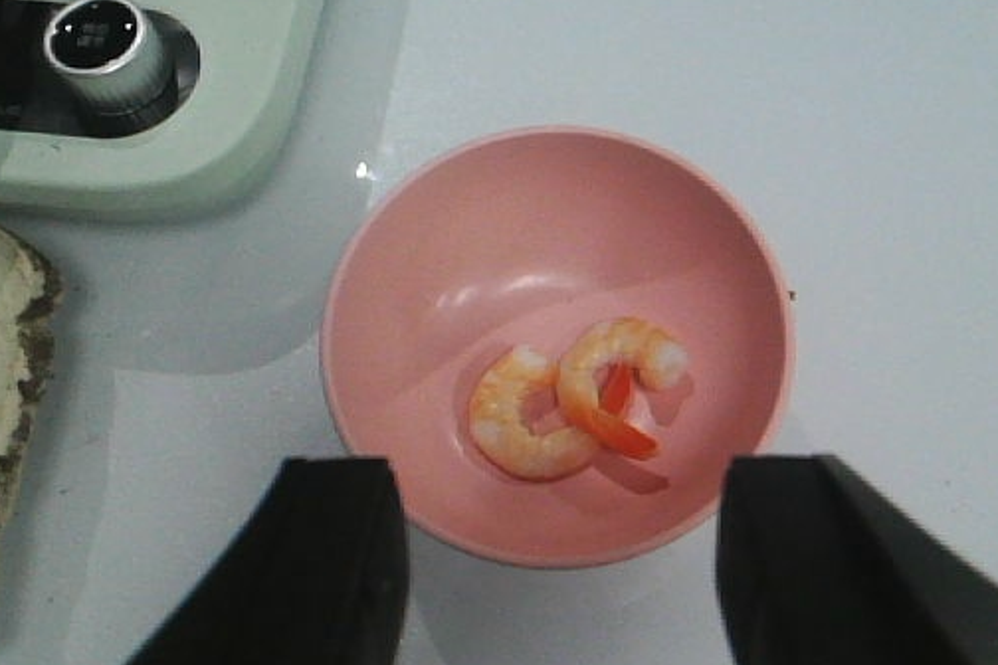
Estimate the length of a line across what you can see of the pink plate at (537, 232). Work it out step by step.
True size ~ 13.4 cm
Edge pixels: (420, 523), (690, 166)
Size in pixels = sqrt((690 - 420)**2 + (523 - 166)**2) = 448 px
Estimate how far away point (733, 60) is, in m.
0.391
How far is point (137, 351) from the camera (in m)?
0.345
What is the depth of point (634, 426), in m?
0.300
